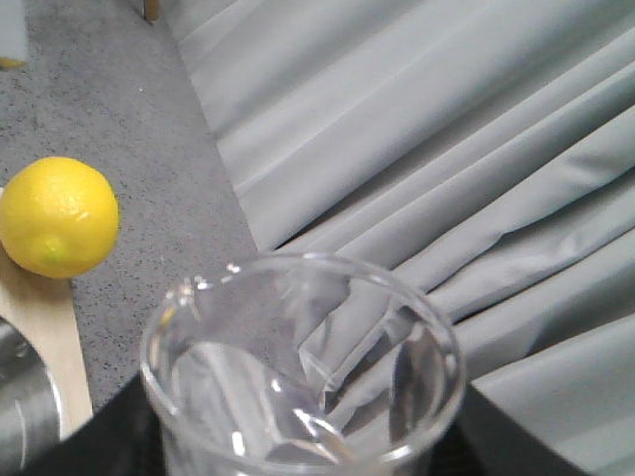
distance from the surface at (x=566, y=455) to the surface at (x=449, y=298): 16.9cm
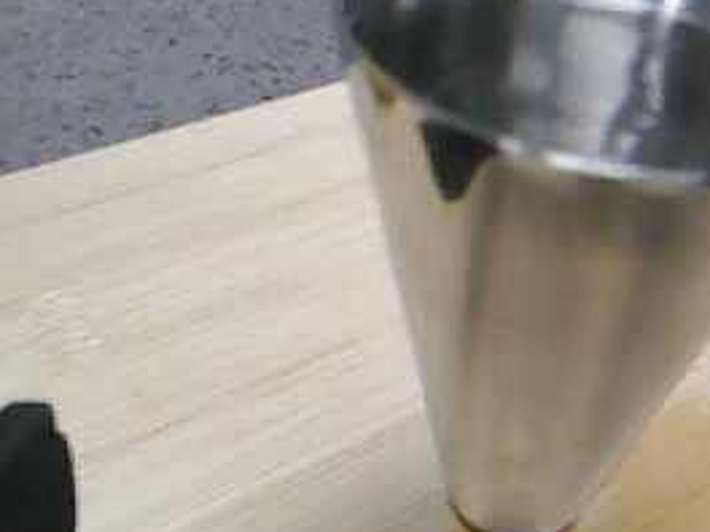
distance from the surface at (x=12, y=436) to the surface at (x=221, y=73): 24.6cm
